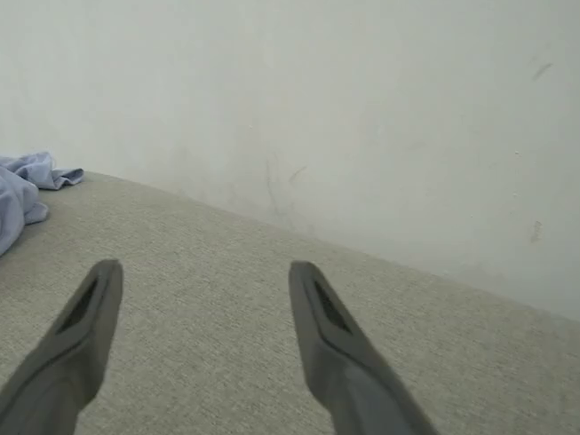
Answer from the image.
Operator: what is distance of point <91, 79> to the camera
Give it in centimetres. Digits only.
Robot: 61.8
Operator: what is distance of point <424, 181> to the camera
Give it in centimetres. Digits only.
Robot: 42.7
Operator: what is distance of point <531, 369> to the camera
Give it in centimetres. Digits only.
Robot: 24.7
